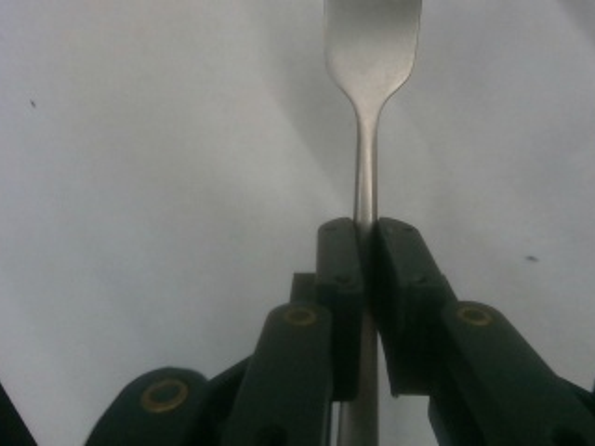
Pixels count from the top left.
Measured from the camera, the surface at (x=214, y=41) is 14.8 centimetres away.
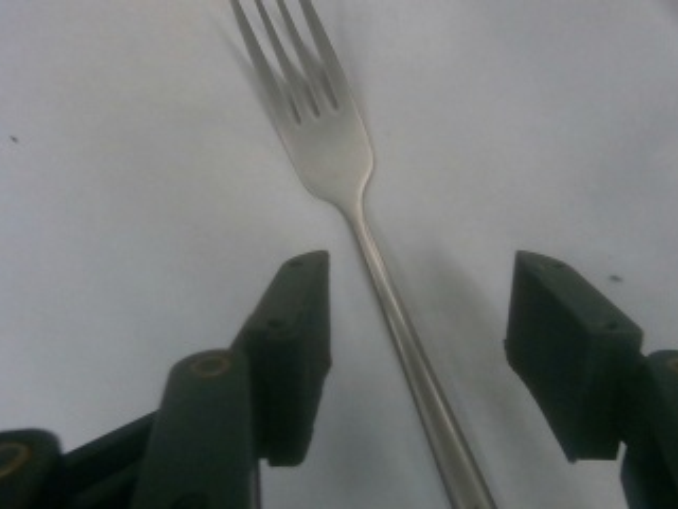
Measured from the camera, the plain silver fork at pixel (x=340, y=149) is 13.8 centimetres away.
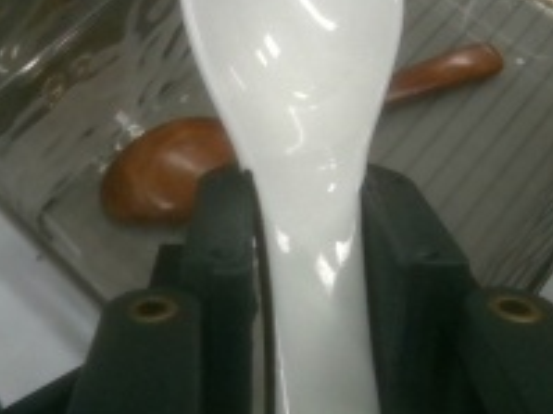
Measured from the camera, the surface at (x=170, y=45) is 26.6 centimetres away.
